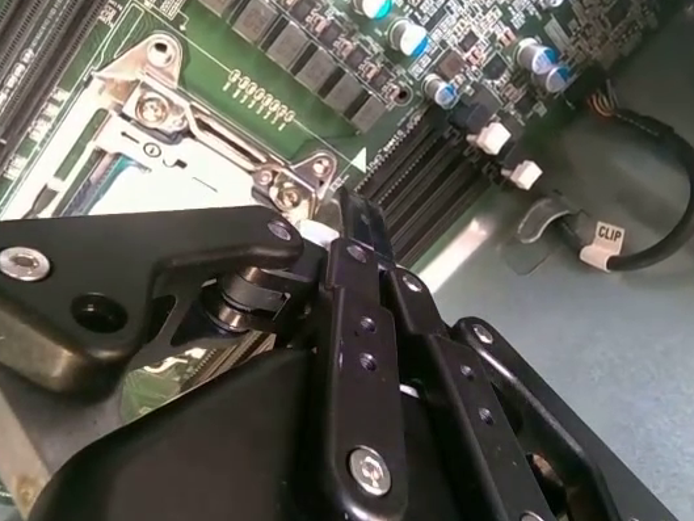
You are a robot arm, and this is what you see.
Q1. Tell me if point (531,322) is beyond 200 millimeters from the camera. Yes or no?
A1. No

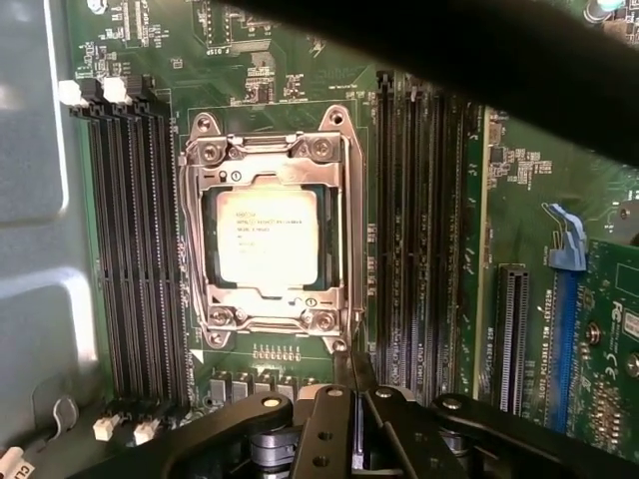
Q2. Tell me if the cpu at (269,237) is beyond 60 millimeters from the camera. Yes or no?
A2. Yes

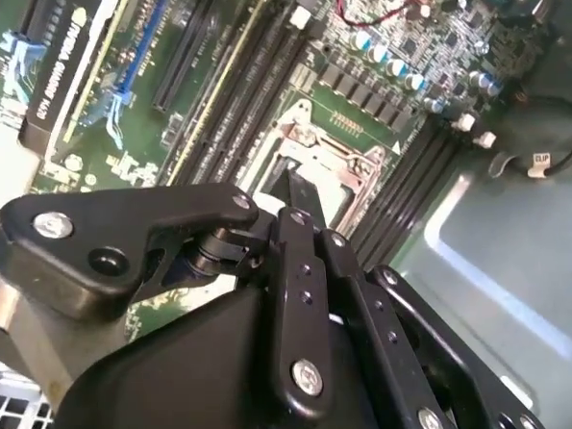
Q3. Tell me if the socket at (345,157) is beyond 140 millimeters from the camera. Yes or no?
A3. Yes

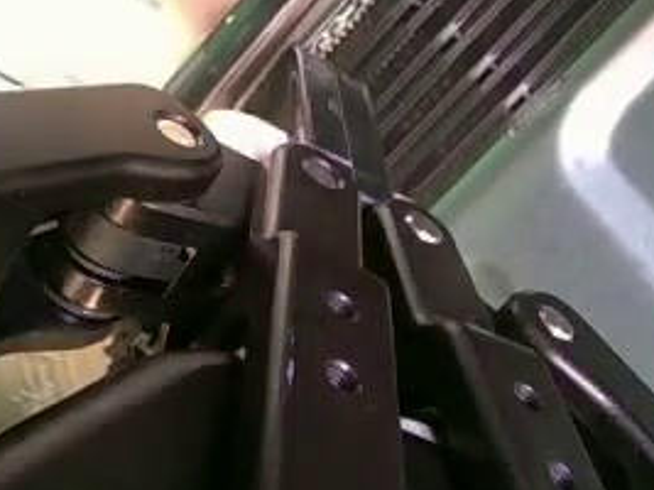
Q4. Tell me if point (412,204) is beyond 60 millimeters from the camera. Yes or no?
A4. Yes

